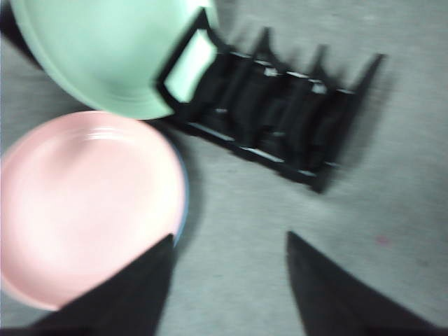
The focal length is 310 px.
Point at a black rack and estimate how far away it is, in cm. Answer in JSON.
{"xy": [305, 125], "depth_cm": 30.8}
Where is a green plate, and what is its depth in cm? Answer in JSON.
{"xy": [103, 49], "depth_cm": 31.5}
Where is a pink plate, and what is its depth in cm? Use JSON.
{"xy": [94, 187], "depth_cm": 34.7}
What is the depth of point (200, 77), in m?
0.345
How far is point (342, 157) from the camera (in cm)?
32.9
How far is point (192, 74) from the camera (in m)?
0.359
